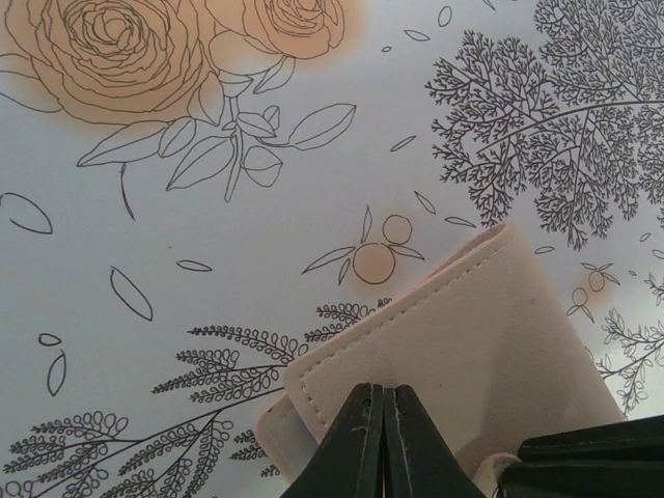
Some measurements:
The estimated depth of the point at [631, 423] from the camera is 81 millimetres.
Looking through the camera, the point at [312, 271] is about 109 millimetres away.
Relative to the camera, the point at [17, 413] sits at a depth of 90 millimetres.
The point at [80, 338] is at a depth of 94 millimetres.
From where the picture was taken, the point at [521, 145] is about 131 millimetres away.
